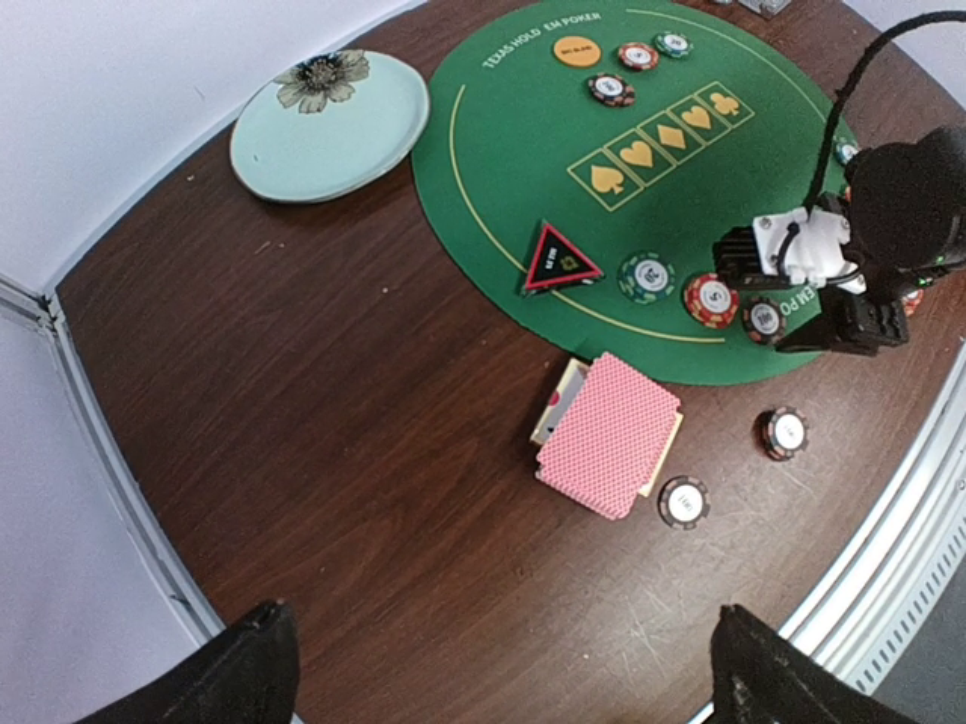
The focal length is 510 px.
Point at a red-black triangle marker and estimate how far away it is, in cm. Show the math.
Location: (559, 264)
Endpoints: (532, 257), (602, 278)
Apparent size = sqrt((602 - 532)^2 + (278 - 257)^2) = 73 px
Physical size: about 5.6 cm
Distance = focal length * physical size / apparent size = 510 * 5.6 / 73 = 39.1 cm
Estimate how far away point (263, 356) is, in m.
0.382
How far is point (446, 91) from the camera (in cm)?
44.4
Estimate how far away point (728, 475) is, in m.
0.353
